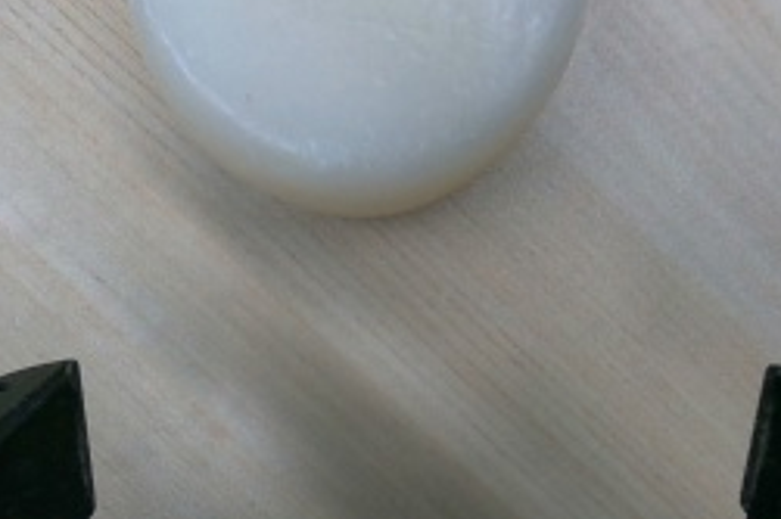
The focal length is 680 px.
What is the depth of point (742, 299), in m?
0.13
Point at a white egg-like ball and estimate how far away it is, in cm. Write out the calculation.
Location: (356, 82)
Edge pixels: (163, 91), (552, 91)
Size in the image = 552 - 163 = 389 px
Actual size ≈ 5.3 cm
Depth = focal length × actual size / size in the image = 680 × 5.3 / 389 = 9.3 cm
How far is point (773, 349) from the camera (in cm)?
13.1
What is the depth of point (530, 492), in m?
0.14
